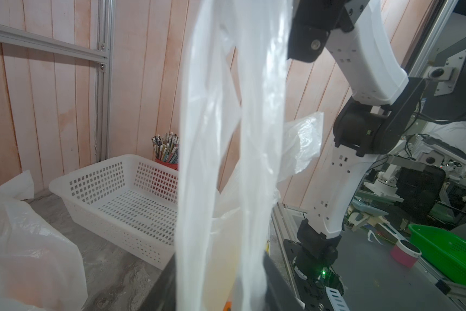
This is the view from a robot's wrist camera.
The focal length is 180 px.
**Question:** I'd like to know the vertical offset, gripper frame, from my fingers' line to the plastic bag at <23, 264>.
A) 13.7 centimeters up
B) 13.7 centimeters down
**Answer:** B) 13.7 centimeters down

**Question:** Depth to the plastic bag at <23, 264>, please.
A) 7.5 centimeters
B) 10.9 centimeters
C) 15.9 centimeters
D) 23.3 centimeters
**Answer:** D) 23.3 centimeters

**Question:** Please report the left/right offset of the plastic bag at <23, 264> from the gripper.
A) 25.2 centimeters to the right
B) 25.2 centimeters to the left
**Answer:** B) 25.2 centimeters to the left

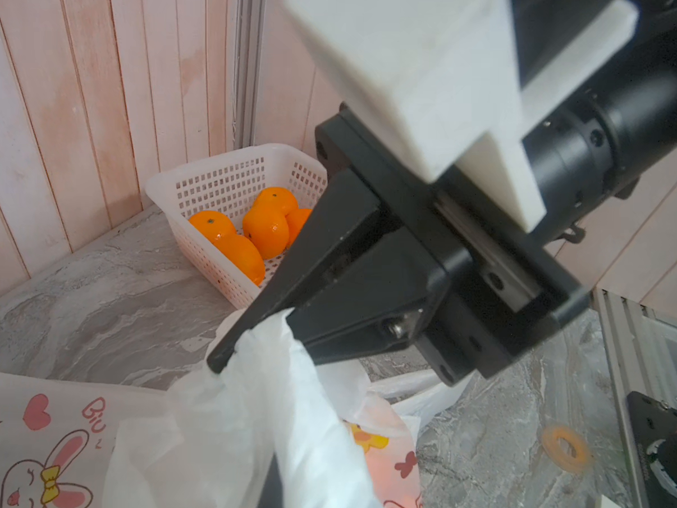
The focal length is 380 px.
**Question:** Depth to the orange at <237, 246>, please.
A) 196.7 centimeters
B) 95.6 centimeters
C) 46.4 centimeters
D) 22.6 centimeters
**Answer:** C) 46.4 centimeters

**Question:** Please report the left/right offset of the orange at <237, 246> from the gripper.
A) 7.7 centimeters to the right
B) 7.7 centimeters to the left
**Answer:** B) 7.7 centimeters to the left

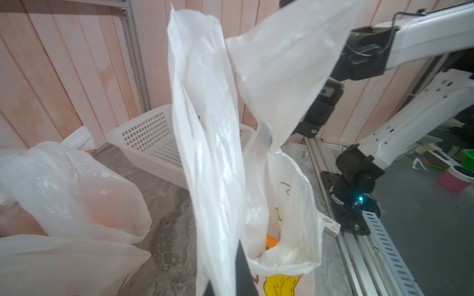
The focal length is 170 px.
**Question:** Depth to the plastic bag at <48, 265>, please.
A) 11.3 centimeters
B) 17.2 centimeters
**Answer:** B) 17.2 centimeters

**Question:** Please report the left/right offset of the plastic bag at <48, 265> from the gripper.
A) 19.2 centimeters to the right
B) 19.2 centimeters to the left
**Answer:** B) 19.2 centimeters to the left

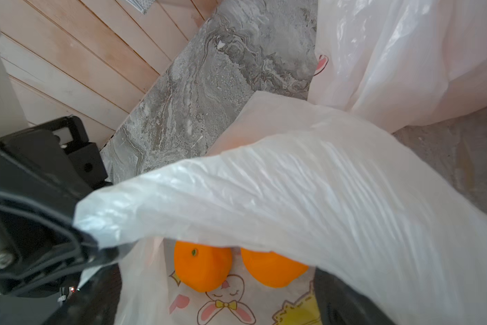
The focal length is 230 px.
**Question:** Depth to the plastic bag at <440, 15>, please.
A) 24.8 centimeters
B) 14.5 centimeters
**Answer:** B) 14.5 centimeters

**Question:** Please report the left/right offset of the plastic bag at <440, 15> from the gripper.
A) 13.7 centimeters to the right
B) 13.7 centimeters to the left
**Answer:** A) 13.7 centimeters to the right

